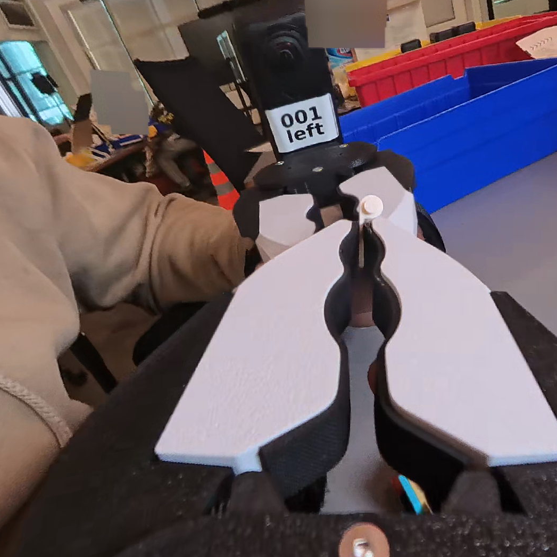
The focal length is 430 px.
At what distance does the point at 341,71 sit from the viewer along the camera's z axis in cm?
113.8

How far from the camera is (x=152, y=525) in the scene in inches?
2.45

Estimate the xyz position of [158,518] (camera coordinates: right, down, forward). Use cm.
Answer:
(-1.4, 3.1, 6.3)

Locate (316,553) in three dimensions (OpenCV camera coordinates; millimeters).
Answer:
(5, 31, 52)

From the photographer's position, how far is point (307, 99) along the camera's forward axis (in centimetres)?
24.1

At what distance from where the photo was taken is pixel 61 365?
1.85 meters

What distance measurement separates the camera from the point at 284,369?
0.262 feet

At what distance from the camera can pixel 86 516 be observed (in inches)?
2.56

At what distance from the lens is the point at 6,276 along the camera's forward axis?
322 mm

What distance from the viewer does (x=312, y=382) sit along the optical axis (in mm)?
77

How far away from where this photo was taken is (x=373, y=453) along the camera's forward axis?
22.5cm
